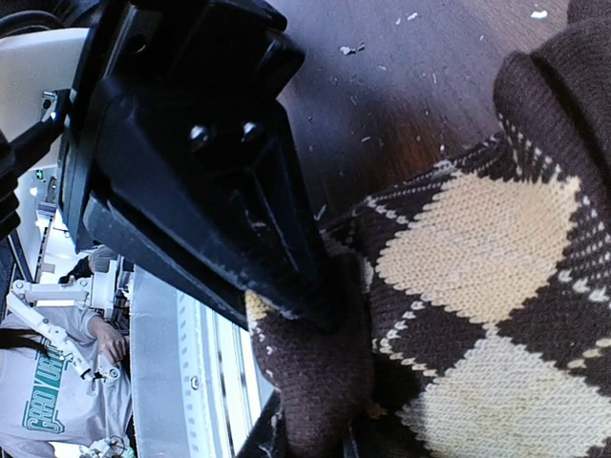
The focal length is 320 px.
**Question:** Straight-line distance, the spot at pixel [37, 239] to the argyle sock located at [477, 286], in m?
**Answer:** Just about 3.535 meters.

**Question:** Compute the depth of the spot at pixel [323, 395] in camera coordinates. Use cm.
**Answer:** Its depth is about 6.8 centimeters.

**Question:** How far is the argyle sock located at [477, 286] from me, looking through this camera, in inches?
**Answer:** Maybe 2.4 inches.

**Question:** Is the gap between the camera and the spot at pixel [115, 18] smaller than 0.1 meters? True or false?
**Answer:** true

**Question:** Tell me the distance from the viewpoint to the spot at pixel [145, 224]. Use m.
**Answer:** 0.080 meters.

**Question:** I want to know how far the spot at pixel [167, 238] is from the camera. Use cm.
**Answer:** Estimated at 8.1 centimeters.

